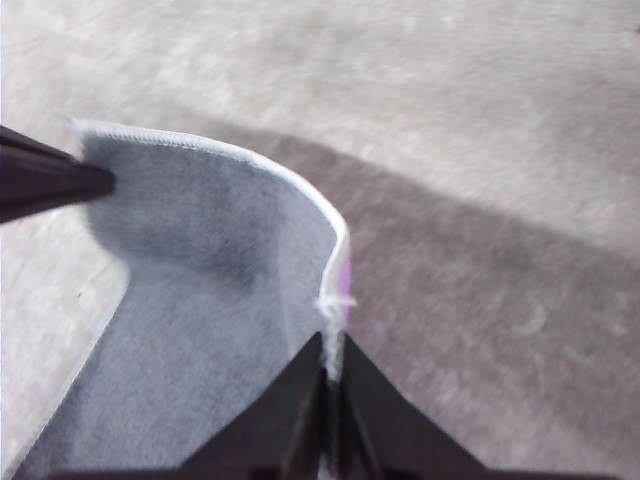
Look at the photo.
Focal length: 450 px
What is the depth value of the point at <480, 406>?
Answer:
About 0.174 meters.
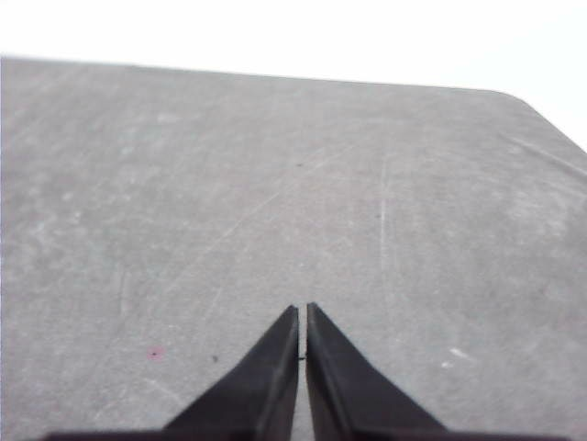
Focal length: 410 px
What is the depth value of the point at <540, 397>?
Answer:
About 0.253 meters.
